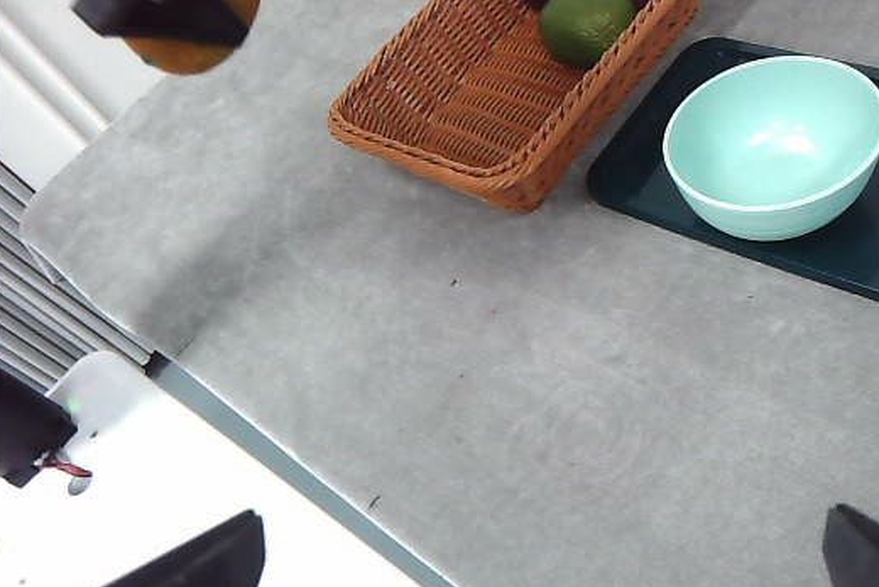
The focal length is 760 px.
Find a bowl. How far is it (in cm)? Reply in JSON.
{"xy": [773, 146], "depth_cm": 48.1}
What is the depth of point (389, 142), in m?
0.521
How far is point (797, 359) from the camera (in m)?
0.415
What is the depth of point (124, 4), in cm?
33.9
